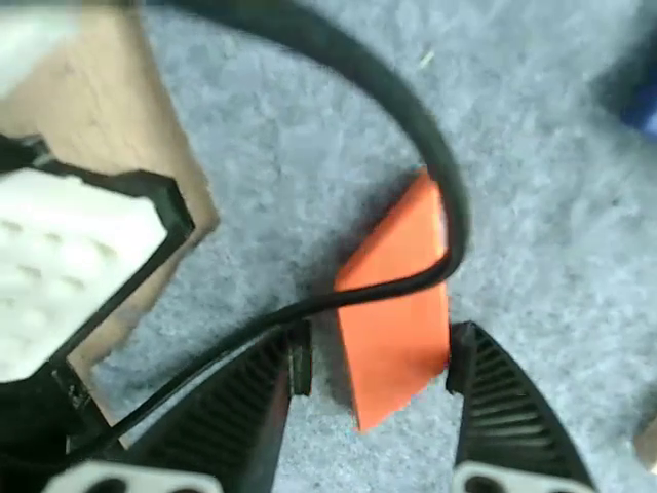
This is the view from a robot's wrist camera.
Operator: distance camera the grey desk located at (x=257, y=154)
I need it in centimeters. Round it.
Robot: Estimated at 9 centimeters.
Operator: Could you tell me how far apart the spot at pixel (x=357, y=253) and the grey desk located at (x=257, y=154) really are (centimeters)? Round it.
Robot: It comes to 3 centimeters.
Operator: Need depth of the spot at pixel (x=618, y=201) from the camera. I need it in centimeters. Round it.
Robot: Roughly 10 centimeters.
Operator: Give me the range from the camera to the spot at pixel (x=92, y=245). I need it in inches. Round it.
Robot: It's roughly 4 inches from the lens.
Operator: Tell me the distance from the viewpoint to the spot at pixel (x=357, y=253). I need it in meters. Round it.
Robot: Looks like 0.10 meters.
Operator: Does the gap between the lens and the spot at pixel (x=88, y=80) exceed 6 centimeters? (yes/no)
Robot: Yes.
